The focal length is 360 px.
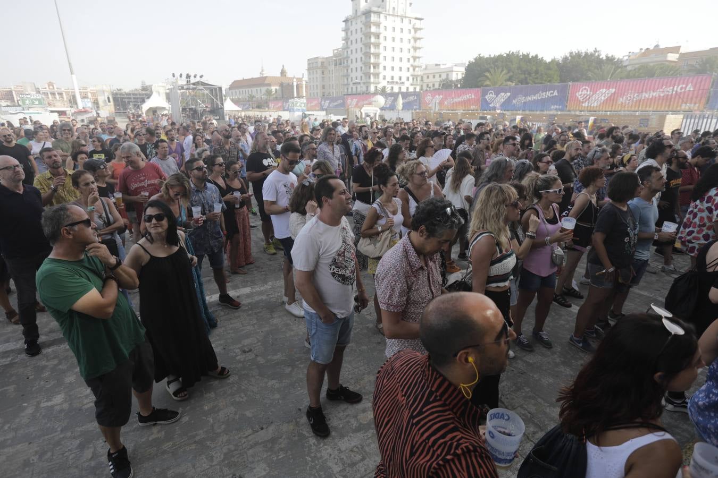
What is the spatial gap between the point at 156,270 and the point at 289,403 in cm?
166

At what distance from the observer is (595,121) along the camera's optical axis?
21.6 metres

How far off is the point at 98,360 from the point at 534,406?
3497 mm

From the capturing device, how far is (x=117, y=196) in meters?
5.14

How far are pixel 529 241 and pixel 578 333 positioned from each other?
1.41 m

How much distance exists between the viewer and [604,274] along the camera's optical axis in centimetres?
376

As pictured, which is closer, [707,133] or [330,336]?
[330,336]

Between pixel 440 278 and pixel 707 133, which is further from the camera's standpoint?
pixel 707 133

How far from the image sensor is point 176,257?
121 inches

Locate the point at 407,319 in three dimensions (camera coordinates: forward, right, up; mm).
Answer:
(2332, 311, -521)

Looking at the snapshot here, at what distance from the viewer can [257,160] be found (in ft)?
23.0

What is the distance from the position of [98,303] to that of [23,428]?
5.94 ft

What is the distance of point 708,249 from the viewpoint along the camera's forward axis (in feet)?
8.72

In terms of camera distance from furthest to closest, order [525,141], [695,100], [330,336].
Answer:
[695,100]
[525,141]
[330,336]

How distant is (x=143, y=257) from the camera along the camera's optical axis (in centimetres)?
290

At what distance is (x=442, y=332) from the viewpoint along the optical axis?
1.29m

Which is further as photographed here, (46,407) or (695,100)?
(695,100)

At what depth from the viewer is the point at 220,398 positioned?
339 centimetres

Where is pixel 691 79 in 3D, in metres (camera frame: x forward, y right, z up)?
(19.20, 17.68, 8.48)

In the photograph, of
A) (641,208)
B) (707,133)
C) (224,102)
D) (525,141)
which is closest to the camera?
(641,208)

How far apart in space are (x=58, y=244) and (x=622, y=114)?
26903mm

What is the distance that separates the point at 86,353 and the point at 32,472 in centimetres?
119

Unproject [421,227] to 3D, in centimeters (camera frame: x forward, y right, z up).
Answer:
(220, 38, 7)
